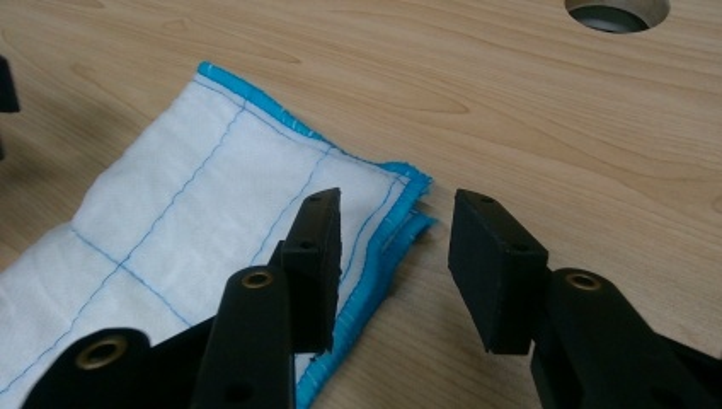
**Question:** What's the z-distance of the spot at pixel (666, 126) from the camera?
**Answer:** 15.7 cm.

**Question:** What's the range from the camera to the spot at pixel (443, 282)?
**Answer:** 13.7 cm.

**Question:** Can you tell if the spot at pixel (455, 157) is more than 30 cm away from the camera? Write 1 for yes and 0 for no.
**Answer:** 0

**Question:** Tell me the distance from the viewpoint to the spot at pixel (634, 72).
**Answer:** 17.4 cm.

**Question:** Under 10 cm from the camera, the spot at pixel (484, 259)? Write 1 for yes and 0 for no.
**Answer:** 1

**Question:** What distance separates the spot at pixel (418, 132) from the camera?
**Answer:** 17.3 cm.

